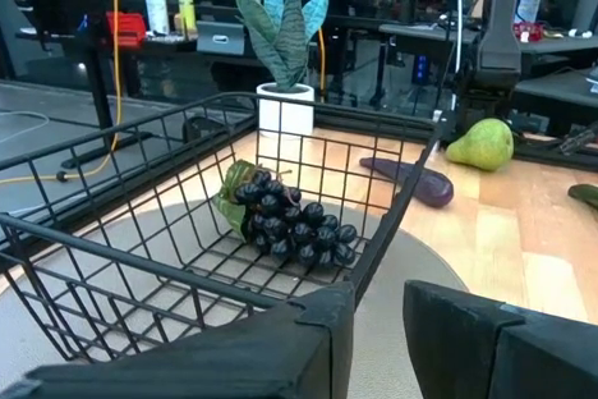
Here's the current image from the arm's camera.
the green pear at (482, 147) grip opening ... 8.0 centimeters
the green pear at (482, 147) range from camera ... 62.7 centimeters
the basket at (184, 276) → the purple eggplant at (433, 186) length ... 41.4 centimeters
